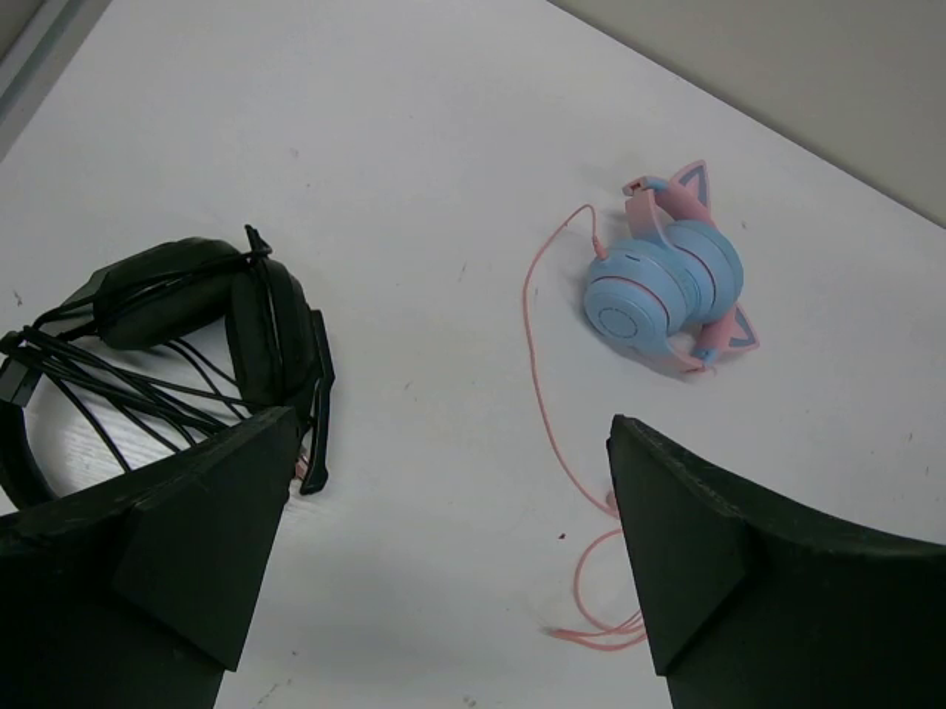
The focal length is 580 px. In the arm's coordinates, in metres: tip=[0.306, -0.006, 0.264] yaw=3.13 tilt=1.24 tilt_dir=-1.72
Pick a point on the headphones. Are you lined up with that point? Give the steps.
Headphones: at (668, 279)
Where the gripper would land if lowered straight down: (319, 502)
Offset right in the image ~ 0.229 m
Offset up in the image ~ 0.164 m
Image right, in the arm's axes = (cos(yaw), sin(yaw)) = (cos(3.13), sin(3.13)) = (-1.000, 0.012)
Image up, in the arm's axes = (-sin(yaw), cos(yaw)) = (-0.012, -1.000)
Move = offset right * image right + offset up * image up = 0.229 * (-1.000, 0.012) + 0.164 * (-0.012, -1.000) = (-0.231, -0.161) m
Goal = tip + move = (0.306, -0.006) + (-0.231, -0.161) = (0.075, -0.167) m
Length of the move = sqrt((-0.231)**2 + (-0.161)**2) = 0.282 m
Lined up (within 0.02 m)? 0.282 >= 0.02, so no
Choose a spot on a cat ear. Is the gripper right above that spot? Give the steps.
Cat ear: at (691, 177)
Where the gripper would land if lowered straight down: (319, 502)
Offset right in the image ~ 0.276 m
Offset up in the image ~ 0.274 m
Image right, in the arm's axes = (cos(yaw), sin(yaw)) = (cos(3.13), sin(3.13)) = (-1.000, 0.012)
Image up, in the arm's axes = (-sin(yaw), cos(yaw)) = (-0.012, -1.000)
Move = offset right * image right + offset up * image up = 0.276 * (-1.000, 0.012) + 0.274 * (-0.012, -1.000) = (-0.279, -0.271) m
Goal = tip + move = (0.306, -0.006) + (-0.279, -0.271) = (0.027, -0.277) m
Length of the move = sqrt((-0.279)**2 + (-0.271)**2) = 0.389 m
Lined up (within 0.02 m)? 0.389 >= 0.02, so no
